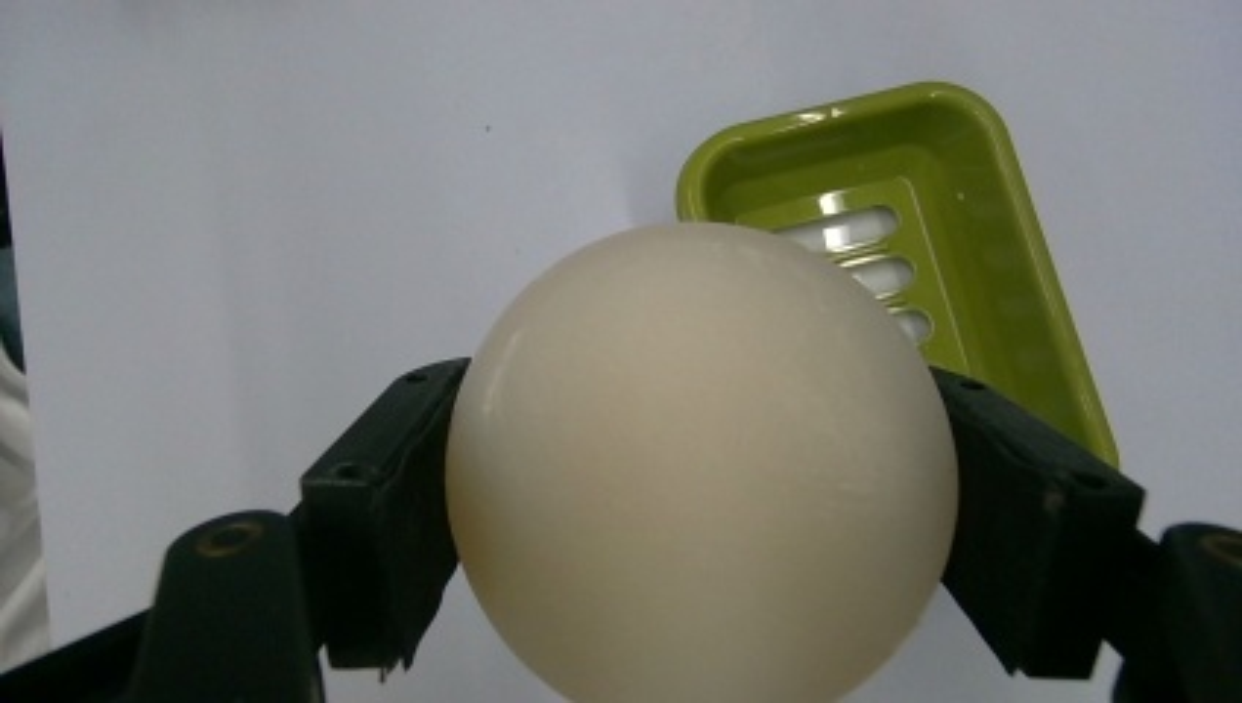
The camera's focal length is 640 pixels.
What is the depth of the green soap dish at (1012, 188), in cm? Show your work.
Actual size ≈ 5.6 cm
Edge pixels: (903, 312), (1006, 132)
Size in pixels = √((1006 − 903)² + (312 − 132)²) = 207 px
Depth = focal length × actual size / size in pixels = 640 × 5.6 / 207 = 17.3 cm
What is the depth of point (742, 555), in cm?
7.2
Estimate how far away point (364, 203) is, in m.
0.219
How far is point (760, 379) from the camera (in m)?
0.073
